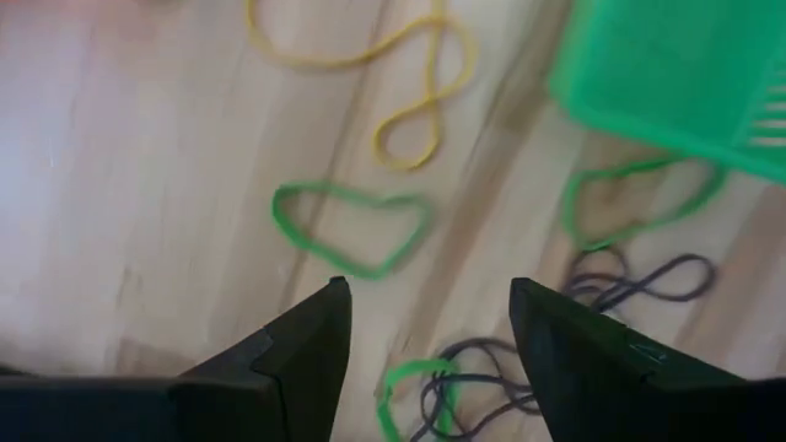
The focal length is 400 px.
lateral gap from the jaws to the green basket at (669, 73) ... right: 4.1 inches
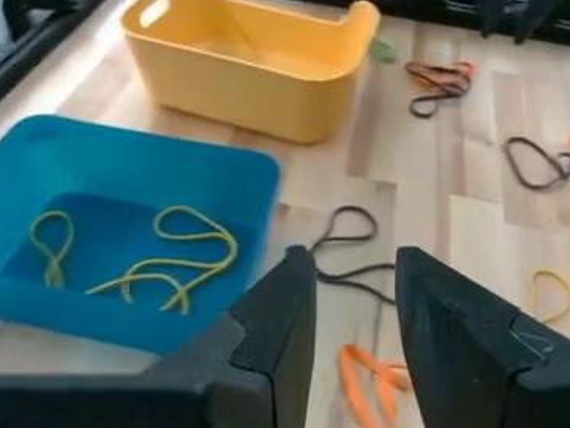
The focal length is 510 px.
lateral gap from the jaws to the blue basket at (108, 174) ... left: 6.2 inches
